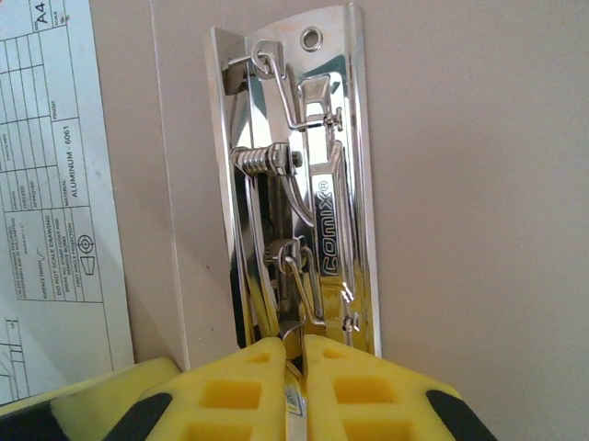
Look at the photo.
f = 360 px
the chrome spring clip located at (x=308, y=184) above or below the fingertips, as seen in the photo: above
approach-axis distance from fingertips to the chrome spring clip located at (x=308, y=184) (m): 0.009
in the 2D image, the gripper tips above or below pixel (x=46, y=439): above
